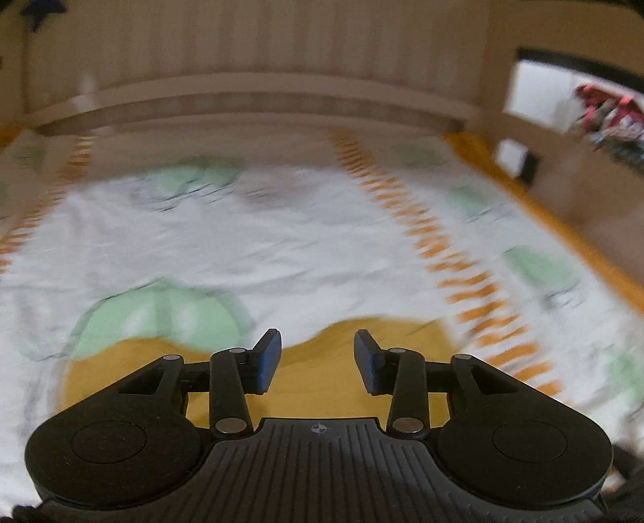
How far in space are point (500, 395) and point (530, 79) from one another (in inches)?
46.58

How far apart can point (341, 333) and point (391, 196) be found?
0.370 m

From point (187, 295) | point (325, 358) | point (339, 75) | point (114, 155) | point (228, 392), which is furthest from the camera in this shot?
point (339, 75)

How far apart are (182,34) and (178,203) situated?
62.5cm

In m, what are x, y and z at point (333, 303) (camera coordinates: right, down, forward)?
(0.016, 0.039, 0.330)

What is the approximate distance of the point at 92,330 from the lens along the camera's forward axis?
0.878 ft

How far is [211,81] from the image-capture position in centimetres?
72.7

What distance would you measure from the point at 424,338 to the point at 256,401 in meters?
0.178

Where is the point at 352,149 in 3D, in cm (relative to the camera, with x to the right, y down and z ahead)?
(9.1, -32.1, 75.8)

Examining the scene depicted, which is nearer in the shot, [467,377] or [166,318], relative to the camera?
[467,377]

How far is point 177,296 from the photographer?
0.315 metres

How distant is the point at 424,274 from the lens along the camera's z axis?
1.266 feet

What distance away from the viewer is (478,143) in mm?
811

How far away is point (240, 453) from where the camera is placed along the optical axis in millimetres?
52

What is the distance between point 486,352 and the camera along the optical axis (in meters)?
0.285

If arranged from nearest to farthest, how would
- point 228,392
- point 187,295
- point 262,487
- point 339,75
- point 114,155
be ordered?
point 262,487
point 228,392
point 187,295
point 114,155
point 339,75

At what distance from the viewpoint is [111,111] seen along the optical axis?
711 millimetres

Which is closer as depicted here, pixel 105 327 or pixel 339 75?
pixel 105 327

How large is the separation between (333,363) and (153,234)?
1.162 feet

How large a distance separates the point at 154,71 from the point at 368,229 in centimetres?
84.5

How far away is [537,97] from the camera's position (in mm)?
759

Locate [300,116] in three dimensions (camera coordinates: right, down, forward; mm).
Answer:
(-57, -471, 843)

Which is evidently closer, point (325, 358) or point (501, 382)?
point (501, 382)
